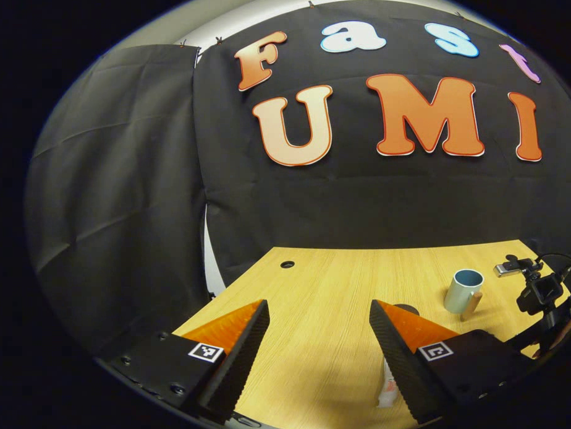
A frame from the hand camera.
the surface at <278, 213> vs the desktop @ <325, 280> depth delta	19.0 centimetres
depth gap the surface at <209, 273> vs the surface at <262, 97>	28.9 centimetres
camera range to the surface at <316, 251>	71.5 centimetres
